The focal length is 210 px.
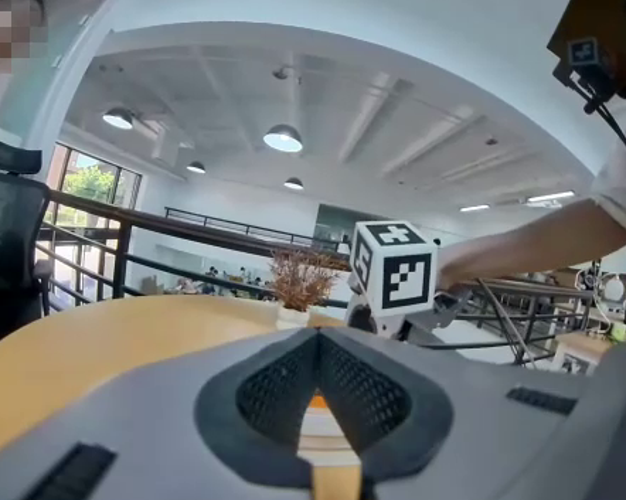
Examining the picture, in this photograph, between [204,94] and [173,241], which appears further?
[173,241]

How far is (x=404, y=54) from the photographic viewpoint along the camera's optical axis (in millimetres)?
711

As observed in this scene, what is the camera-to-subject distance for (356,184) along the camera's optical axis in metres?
5.161

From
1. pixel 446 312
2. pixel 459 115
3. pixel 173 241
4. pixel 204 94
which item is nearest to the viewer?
pixel 446 312

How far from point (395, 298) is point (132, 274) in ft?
19.368

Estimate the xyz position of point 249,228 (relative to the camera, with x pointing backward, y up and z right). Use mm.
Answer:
(-5176, 512, -1567)

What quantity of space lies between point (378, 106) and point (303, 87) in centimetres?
118.2

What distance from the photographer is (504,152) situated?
269.5cm

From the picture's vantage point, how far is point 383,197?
5.204m

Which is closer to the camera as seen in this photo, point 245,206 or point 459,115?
point 459,115

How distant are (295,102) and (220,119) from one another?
177.7 centimetres

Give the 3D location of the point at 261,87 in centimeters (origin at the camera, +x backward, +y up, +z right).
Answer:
(-264.4, 244.9, -79.8)

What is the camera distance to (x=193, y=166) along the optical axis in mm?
4259

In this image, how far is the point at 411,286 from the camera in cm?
21.9

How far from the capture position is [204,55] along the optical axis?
6.124 feet

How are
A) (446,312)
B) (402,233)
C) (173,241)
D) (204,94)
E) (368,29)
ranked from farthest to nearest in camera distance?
(173,241), (204,94), (368,29), (446,312), (402,233)

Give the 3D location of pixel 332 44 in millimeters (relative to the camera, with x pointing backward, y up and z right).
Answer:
(-748, 973, 92)

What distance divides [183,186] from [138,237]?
1750 mm

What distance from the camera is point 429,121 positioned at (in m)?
2.829

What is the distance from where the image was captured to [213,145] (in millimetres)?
4789

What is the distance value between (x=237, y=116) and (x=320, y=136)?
5.655 feet

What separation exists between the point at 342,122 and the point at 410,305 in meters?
4.033
